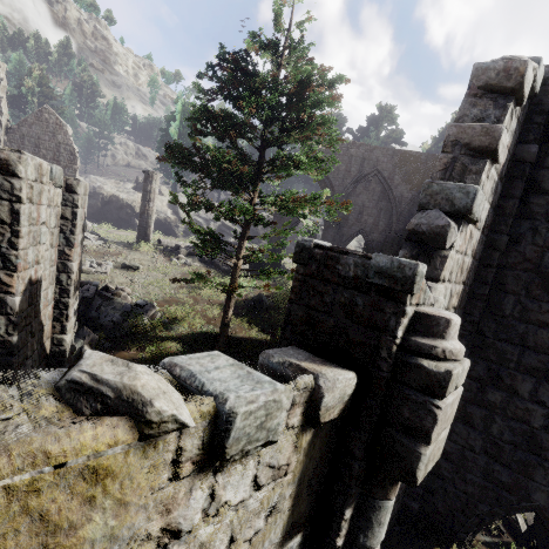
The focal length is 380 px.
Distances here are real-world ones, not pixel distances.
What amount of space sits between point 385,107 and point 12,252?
49479 millimetres

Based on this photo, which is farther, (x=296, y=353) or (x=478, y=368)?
(x=478, y=368)

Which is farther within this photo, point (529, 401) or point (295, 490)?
point (529, 401)

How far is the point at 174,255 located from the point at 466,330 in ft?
62.5

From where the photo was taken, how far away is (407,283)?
3.55 metres

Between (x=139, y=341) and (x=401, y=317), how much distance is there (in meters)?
11.9

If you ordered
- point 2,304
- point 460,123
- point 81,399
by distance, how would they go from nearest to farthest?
1. point 81,399
2. point 2,304
3. point 460,123

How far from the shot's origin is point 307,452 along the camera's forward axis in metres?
3.39

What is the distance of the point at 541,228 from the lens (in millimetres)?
7475

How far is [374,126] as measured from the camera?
44736mm

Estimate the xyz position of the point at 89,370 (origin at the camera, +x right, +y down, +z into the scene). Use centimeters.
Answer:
(-96, 50, 186)

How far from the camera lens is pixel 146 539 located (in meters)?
1.98

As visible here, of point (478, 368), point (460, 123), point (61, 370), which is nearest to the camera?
point (61, 370)

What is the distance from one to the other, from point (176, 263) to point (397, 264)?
2017cm

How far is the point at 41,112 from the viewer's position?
74.0 ft

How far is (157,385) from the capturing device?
190 cm

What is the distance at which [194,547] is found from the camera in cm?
235

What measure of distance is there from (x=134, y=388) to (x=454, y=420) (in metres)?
8.14

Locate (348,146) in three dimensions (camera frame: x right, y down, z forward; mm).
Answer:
(4661, -8069, 25175)

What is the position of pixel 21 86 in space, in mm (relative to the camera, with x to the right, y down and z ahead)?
(-26888, -19771, 40128)

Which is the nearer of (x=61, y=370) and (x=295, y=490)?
(x=61, y=370)

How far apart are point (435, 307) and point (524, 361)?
4.51 metres

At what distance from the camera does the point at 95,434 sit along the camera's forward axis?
161 cm
